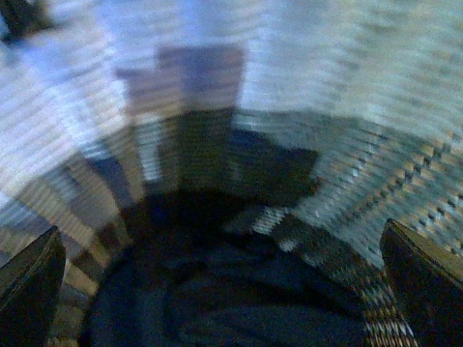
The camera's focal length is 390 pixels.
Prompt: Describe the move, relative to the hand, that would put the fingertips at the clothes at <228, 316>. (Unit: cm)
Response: right: 3.3; down: 22.6; forward: 14.0

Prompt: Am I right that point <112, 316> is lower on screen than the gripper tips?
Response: yes

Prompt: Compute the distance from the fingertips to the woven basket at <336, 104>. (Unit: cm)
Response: 19.0

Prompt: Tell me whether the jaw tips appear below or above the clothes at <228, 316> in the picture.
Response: above

